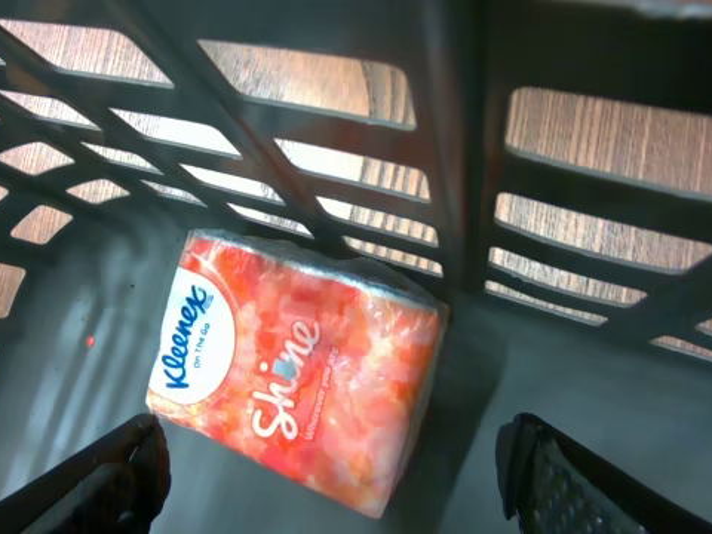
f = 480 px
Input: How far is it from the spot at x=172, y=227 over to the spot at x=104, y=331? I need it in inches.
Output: Going straight from the spot at x=172, y=227 to the spot at x=104, y=331 covers 1.8 in.
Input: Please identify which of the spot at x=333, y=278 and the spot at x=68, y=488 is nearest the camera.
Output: Of the two, the spot at x=333, y=278 and the spot at x=68, y=488, the one nearest the camera is the spot at x=68, y=488.
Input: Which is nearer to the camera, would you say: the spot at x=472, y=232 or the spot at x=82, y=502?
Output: In this photo, of the spot at x=472, y=232 and the spot at x=82, y=502, the one closer to the camera is the spot at x=82, y=502.
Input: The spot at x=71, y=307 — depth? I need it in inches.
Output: The distance between the lens and the spot at x=71, y=307 is 6.7 in.
